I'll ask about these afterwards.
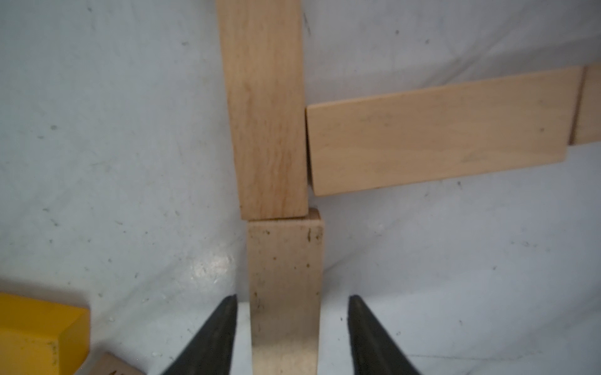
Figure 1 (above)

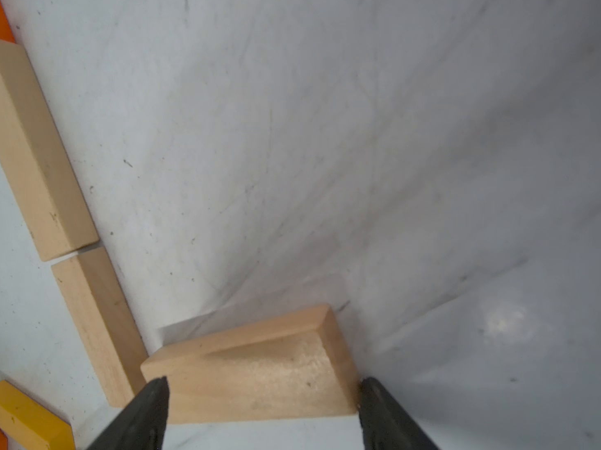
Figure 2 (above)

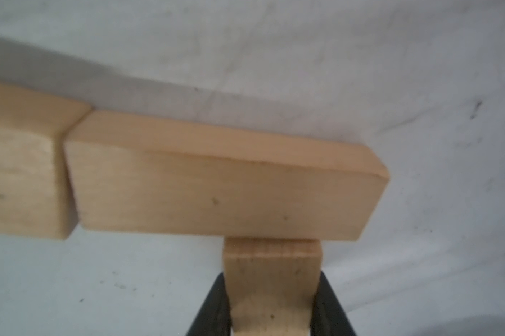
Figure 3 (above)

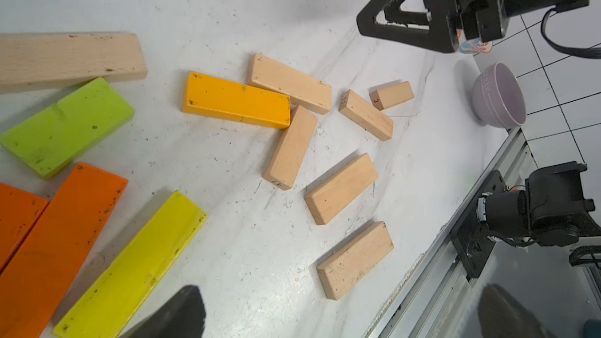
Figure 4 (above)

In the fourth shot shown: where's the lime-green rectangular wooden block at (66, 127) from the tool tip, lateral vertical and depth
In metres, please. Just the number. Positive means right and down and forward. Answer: [-0.162, -0.007, +0.100]
